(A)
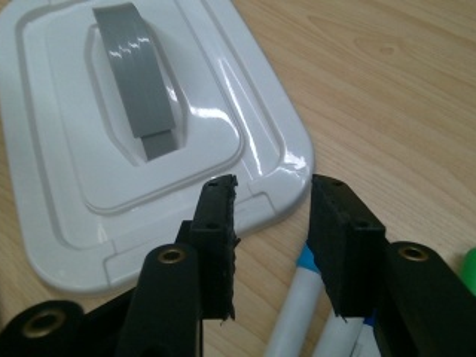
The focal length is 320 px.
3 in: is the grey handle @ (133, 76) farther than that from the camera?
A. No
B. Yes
B
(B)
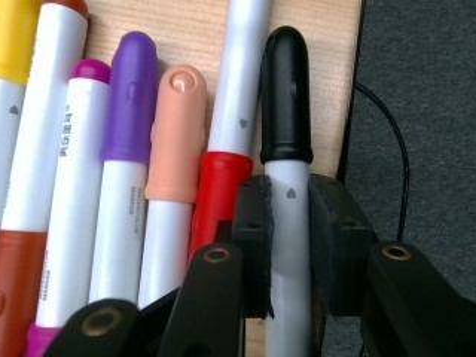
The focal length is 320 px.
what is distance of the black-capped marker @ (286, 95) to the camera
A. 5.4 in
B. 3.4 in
B
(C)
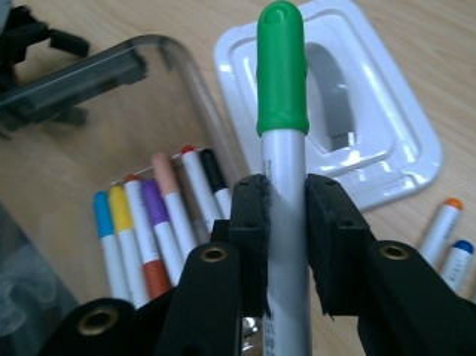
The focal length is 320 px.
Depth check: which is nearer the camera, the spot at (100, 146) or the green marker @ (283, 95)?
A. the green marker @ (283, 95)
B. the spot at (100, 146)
A
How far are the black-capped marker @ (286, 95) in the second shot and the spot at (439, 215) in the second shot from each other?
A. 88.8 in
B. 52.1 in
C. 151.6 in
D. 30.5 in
D
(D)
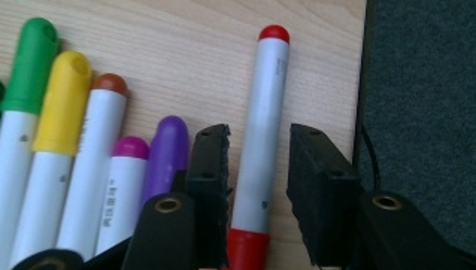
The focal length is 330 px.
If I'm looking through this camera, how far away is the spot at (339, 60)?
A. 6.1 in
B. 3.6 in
A
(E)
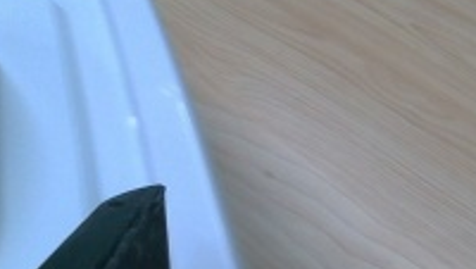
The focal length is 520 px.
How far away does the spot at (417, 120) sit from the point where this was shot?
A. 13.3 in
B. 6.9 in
A
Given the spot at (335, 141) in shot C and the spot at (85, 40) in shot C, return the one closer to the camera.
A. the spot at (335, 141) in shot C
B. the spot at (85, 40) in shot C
A
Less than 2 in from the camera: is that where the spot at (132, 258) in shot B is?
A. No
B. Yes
A
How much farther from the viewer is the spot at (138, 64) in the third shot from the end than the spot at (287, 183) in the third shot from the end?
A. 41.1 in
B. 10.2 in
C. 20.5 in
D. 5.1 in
D
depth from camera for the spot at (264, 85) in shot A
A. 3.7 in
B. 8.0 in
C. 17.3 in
B
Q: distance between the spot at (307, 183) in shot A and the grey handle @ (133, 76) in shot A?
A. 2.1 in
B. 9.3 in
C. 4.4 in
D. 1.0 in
C
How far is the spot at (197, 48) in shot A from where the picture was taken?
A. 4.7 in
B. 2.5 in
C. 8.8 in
C
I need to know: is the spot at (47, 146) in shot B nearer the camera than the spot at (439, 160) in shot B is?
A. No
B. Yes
B
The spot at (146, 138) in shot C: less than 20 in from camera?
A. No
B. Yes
B
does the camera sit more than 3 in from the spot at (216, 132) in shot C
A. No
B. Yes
B
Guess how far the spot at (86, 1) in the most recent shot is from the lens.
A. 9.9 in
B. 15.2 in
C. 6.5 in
A
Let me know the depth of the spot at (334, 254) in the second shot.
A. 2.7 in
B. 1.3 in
A
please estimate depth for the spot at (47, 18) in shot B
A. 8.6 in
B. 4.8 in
B
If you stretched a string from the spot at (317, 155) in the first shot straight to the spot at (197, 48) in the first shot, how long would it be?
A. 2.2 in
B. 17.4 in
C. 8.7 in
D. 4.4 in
D
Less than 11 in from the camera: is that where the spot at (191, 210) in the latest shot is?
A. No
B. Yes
B
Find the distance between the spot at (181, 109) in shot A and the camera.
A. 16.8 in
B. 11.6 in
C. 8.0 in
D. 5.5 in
C
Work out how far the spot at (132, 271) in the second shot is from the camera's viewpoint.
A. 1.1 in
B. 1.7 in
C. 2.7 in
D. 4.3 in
D
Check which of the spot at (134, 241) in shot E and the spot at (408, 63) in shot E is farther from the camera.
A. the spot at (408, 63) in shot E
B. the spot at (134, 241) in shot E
A
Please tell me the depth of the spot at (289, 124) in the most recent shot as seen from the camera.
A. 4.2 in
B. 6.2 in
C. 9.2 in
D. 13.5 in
D
